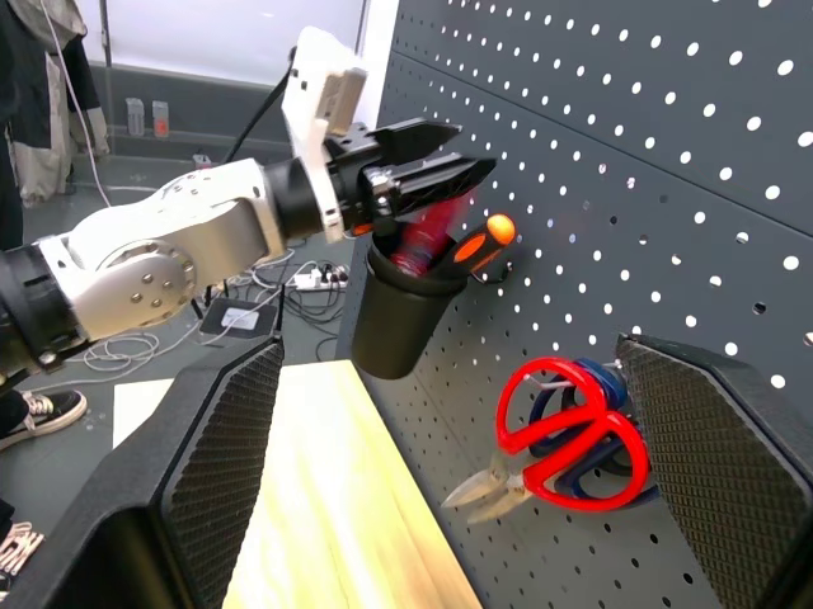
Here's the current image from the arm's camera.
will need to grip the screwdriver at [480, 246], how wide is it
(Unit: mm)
25
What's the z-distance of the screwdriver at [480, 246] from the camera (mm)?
346
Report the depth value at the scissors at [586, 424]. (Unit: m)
0.266
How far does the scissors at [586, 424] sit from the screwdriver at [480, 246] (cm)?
13.7
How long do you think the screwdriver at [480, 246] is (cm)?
6.4
